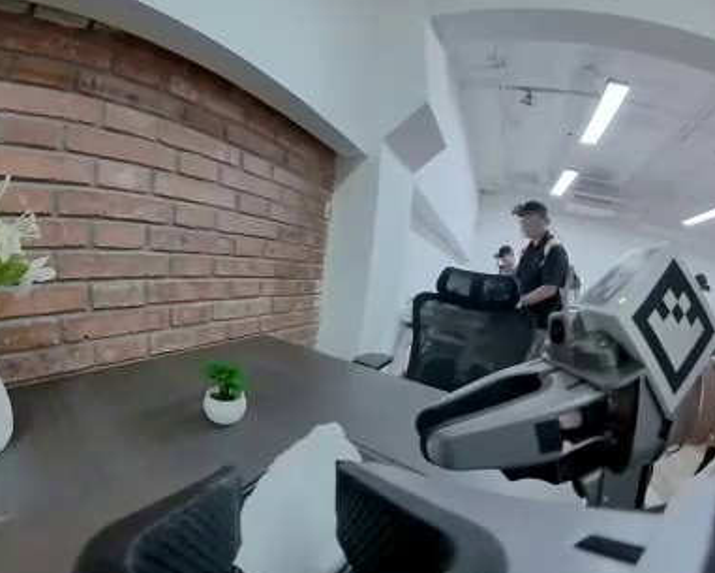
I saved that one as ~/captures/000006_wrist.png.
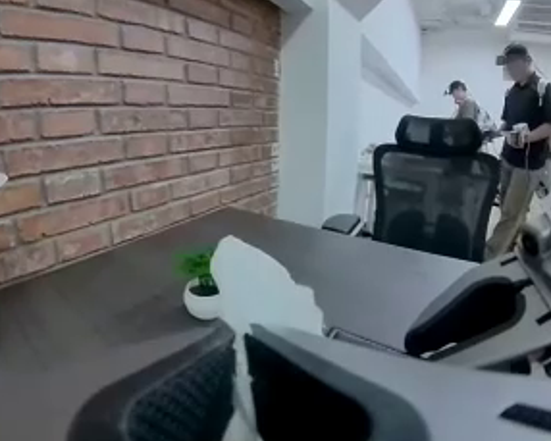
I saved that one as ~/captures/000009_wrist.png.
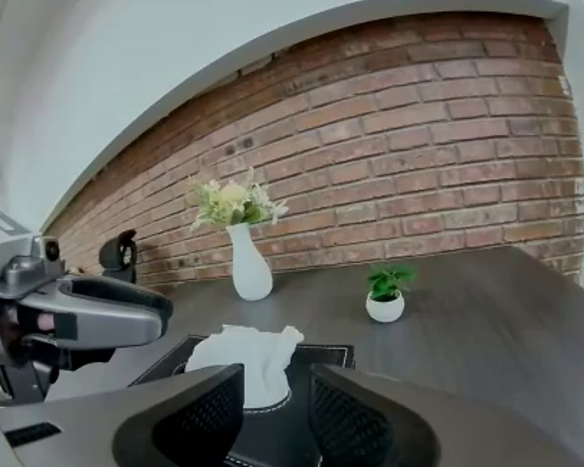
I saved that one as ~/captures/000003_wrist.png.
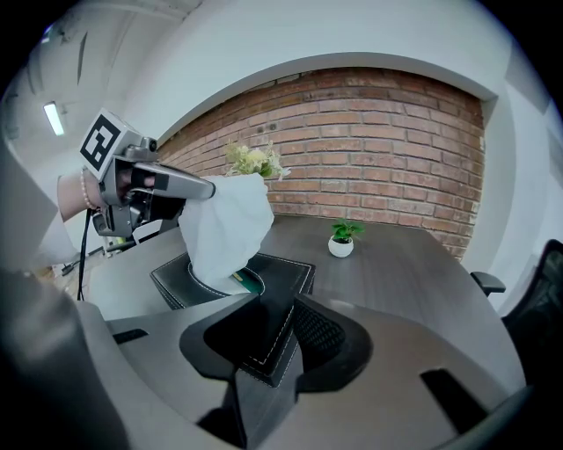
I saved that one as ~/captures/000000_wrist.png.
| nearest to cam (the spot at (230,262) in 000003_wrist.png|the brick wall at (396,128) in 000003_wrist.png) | The brick wall at (396,128) in 000003_wrist.png |
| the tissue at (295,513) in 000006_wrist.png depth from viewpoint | 0.120 metres |
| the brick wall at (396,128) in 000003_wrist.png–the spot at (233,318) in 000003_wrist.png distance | 0.635 metres |
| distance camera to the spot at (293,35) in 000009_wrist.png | 0.935 metres |
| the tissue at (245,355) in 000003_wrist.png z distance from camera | 0.157 metres |
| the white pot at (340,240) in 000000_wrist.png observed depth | 0.315 metres |
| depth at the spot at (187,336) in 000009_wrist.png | 0.353 metres |
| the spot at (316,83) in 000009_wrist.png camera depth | 0.960 metres |
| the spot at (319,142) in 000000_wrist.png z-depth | 0.494 metres |
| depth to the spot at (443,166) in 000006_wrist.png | 2.268 metres |
